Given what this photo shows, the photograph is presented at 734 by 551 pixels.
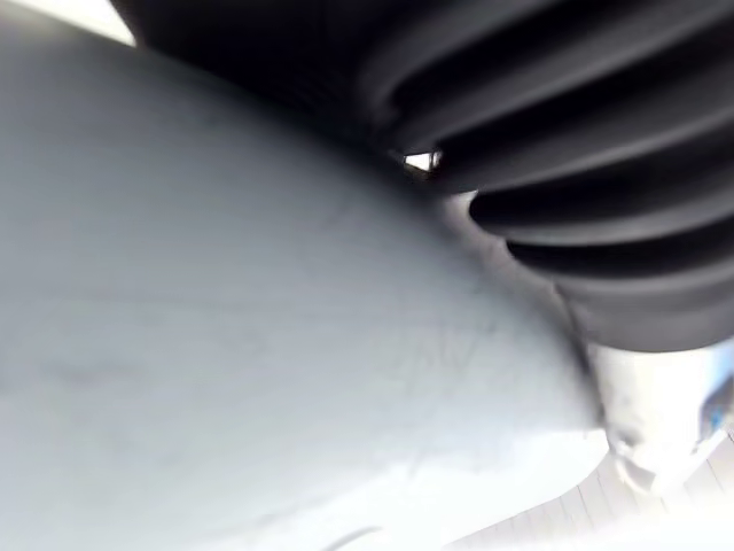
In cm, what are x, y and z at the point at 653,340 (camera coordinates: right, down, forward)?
(6.3, 1.3, 7.8)

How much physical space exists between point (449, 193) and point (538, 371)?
63 mm

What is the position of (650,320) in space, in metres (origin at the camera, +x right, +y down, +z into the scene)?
(0.059, 0.008, 0.074)

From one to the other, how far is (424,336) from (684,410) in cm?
6.5

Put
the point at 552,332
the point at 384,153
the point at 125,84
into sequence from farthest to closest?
the point at 552,332 > the point at 384,153 > the point at 125,84

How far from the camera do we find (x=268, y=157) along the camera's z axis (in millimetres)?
65

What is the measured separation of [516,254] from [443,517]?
72 mm

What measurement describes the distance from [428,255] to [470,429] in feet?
0.15

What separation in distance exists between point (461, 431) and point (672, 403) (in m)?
0.05

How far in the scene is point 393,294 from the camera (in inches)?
3.13

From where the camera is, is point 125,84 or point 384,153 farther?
point 384,153

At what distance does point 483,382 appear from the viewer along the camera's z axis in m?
0.09

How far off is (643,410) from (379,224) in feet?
0.28

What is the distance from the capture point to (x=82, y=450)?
4.9 cm

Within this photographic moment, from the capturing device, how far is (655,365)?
81 millimetres

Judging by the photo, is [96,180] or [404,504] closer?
[96,180]

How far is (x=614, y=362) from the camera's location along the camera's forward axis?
8.7cm

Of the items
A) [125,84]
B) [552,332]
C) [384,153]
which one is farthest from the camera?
[552,332]

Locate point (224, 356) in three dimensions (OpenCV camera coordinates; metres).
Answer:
(-0.027, 0.013, 0.062)

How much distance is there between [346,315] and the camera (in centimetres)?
7.4

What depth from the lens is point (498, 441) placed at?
94mm

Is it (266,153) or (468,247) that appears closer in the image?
(266,153)

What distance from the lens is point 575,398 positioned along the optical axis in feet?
0.36
